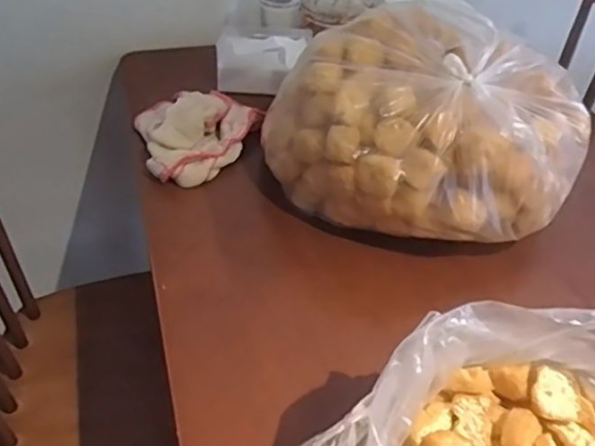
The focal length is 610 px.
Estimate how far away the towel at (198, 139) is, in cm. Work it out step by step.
Endpoints: (134, 121), (262, 121)
Actual size ≈ 14.4 cm
Size in the image = 262 - 134 = 128 px
Distance = focal length · actual size / size in the image = 610 · 14.4 / 128 = 68.6 cm
